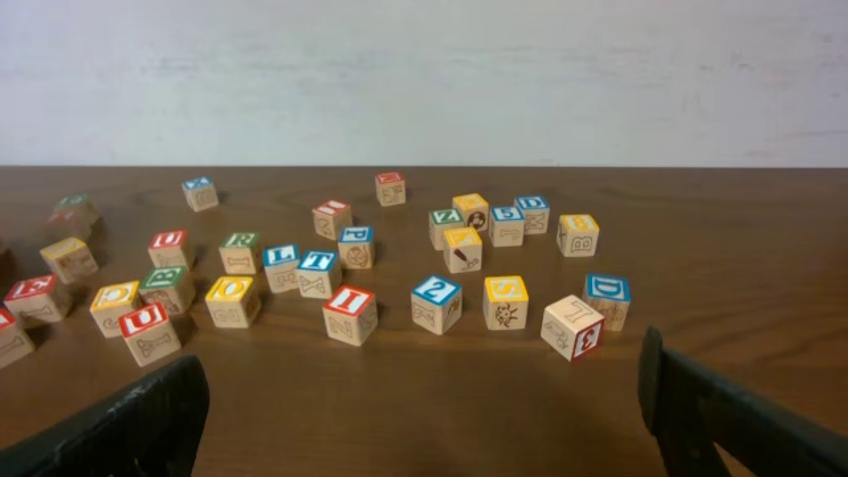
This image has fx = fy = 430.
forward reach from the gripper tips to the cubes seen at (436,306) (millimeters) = 197
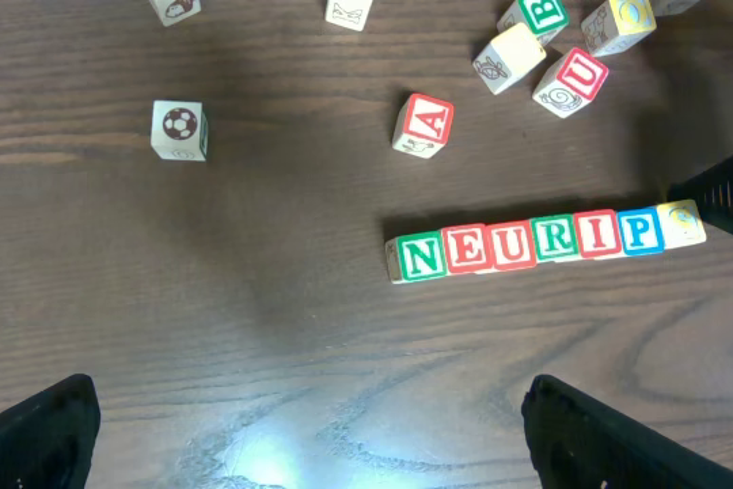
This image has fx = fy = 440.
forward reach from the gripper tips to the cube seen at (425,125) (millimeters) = 219
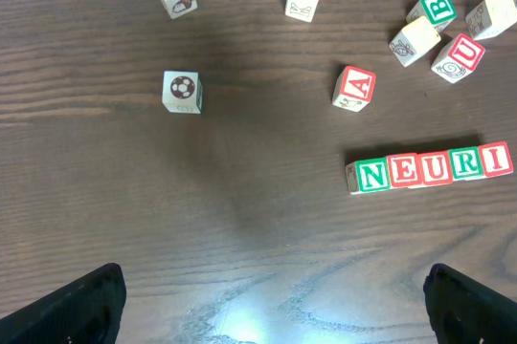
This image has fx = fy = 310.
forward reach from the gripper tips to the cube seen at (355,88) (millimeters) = 223
